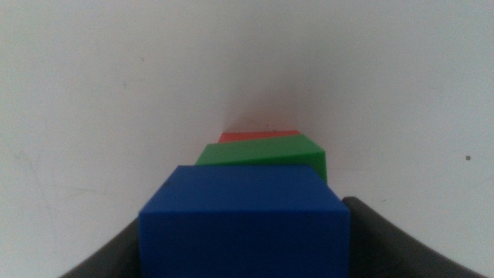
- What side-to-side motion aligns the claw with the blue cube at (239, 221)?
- 0.6 centimetres left
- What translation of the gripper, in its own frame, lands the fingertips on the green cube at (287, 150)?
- 1.4 centimetres right; 1.3 centimetres up; 4.0 centimetres forward
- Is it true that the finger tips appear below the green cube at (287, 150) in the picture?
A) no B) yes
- B
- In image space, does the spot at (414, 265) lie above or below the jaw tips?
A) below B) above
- A
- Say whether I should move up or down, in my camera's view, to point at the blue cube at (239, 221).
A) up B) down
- A
